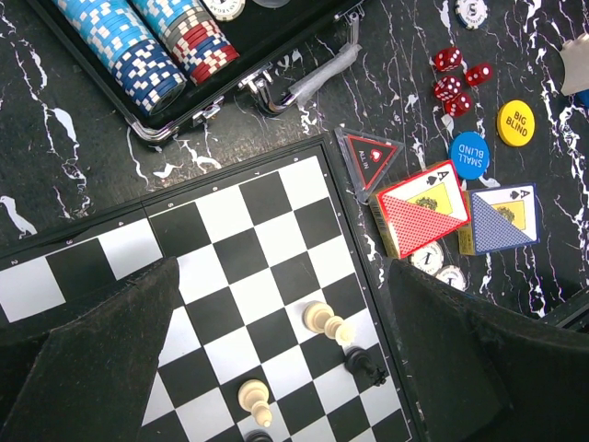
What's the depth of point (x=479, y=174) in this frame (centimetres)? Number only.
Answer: 37.8
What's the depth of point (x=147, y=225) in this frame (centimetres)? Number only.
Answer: 26.4
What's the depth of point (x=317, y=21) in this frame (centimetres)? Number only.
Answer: 28.7
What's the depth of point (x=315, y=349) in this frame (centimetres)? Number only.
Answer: 30.8
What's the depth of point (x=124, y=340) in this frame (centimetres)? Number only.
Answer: 10.2
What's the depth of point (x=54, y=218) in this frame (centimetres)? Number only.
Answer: 26.3
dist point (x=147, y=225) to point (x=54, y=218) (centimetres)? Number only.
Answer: 6.9
